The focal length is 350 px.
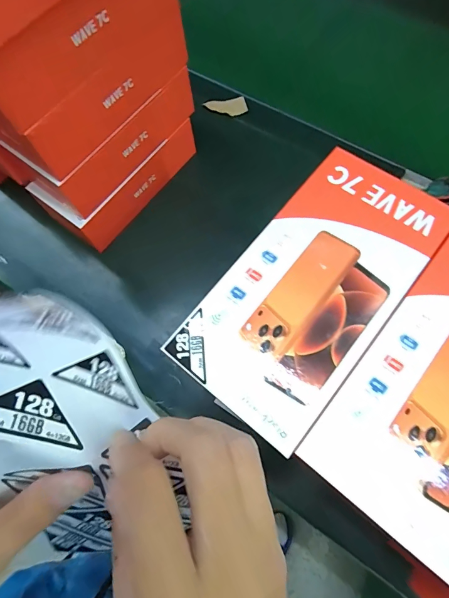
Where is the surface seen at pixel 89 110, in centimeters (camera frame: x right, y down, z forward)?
(-11.4, -16.1, 30.1)

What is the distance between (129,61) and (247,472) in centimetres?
32.9

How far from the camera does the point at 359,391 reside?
0.613 feet

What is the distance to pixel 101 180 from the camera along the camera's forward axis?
0.356m

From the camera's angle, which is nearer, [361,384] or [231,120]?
[361,384]

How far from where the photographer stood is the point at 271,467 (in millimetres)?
336

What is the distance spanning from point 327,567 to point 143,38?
1106mm

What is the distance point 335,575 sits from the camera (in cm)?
86.1

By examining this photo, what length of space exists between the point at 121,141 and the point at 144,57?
75 millimetres

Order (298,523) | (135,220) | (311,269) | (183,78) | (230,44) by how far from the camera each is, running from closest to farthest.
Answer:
(311,269)
(183,78)
(135,220)
(298,523)
(230,44)

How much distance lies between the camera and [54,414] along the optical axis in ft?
0.442

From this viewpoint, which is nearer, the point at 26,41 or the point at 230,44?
the point at 26,41

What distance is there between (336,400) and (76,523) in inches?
5.42

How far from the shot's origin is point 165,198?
444 millimetres

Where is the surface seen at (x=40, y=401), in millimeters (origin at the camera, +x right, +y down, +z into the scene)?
(-69, 39, 133)

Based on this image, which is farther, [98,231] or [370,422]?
[98,231]

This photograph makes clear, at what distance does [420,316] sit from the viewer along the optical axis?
0.650 ft

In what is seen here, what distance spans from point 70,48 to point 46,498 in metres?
0.288

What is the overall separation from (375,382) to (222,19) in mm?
1431

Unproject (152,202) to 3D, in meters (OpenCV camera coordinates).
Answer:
(-0.090, -0.120, 0.442)

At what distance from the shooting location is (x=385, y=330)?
0.196 meters

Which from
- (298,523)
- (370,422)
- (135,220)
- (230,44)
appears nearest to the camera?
(370,422)

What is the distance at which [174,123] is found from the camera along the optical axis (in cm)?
39.4
